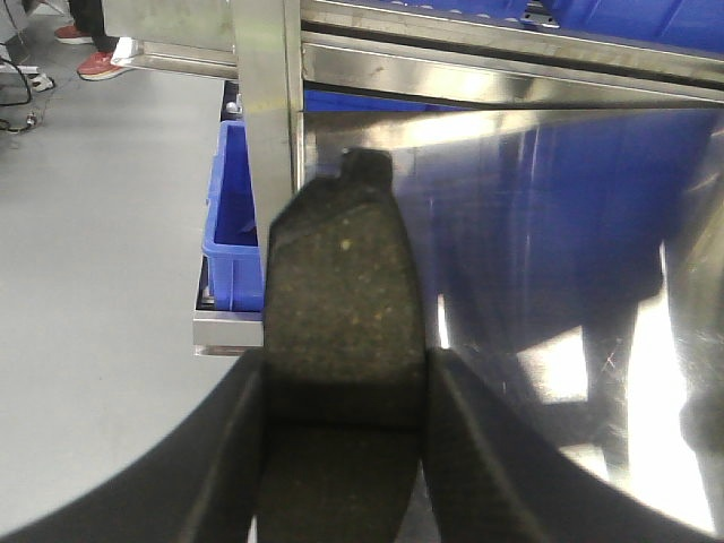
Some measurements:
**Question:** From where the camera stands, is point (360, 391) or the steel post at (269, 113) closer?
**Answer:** point (360, 391)

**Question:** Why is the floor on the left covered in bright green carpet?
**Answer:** The floor on the left isn't green carpet; it's a plain, smooth grey surface.

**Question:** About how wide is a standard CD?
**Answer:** A standard CD is about 12 centimetres across.

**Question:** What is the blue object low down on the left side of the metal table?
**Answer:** It is a blue plastic bin.

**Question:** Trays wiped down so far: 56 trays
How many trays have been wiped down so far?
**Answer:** 56 trays

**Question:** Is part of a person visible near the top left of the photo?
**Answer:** Yes, their feet.

